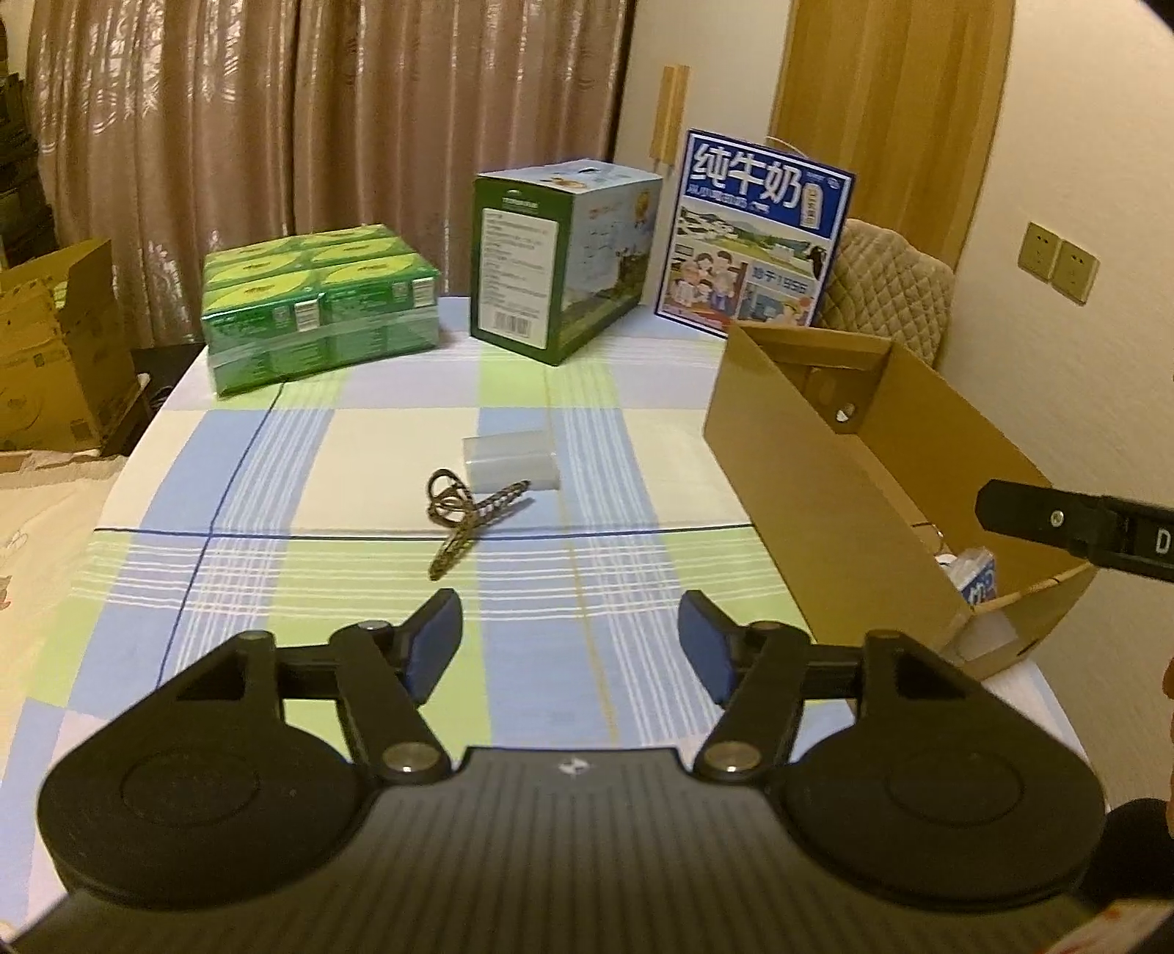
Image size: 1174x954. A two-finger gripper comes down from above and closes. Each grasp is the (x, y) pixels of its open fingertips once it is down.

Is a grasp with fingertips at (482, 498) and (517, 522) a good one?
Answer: Yes

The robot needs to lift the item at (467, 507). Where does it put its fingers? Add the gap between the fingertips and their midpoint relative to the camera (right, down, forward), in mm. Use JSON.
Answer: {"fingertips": [[425, 483], [500, 537]], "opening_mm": 82, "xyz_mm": [-85, 31, 405]}

